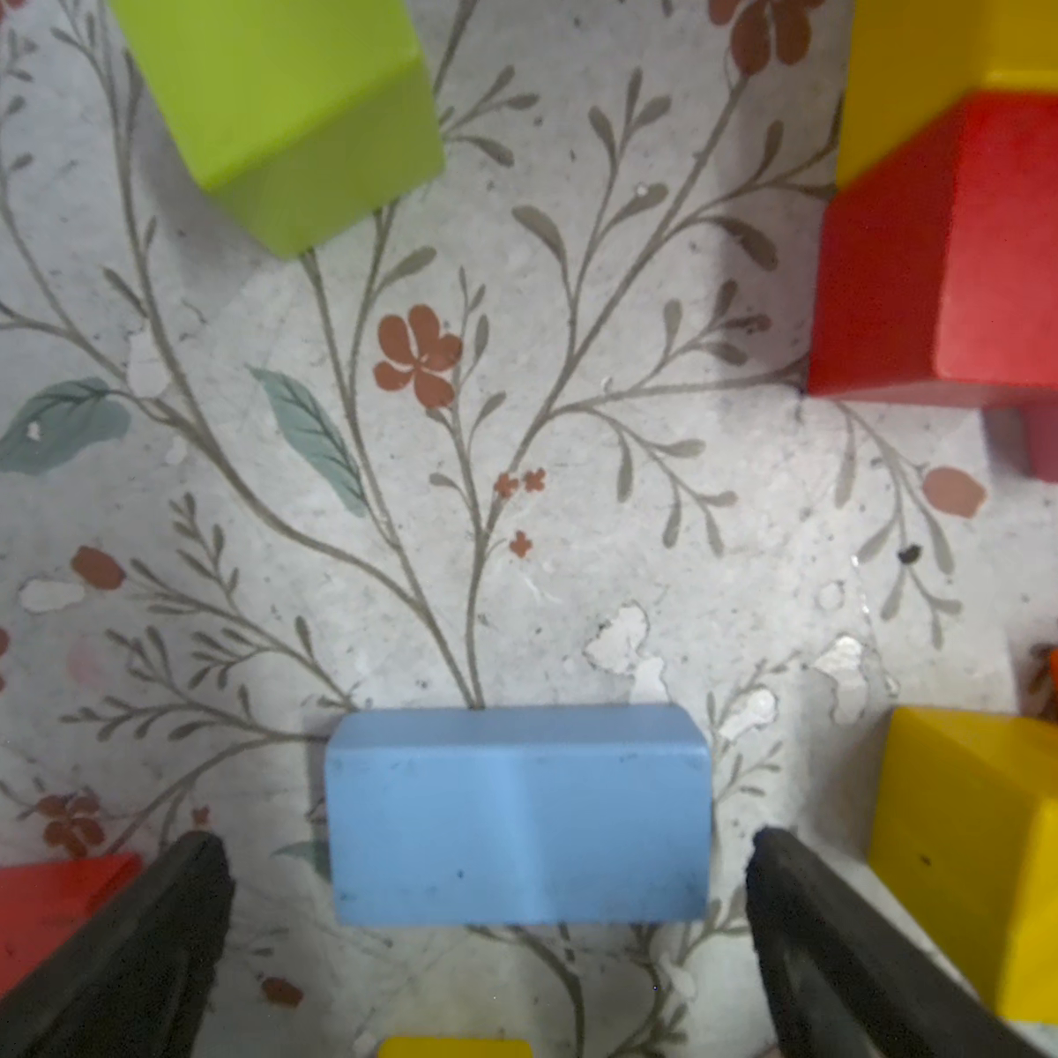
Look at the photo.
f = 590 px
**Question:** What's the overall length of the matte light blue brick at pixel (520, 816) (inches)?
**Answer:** about 2.4 inches

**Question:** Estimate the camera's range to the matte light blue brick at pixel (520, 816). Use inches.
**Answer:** about 3.8 inches

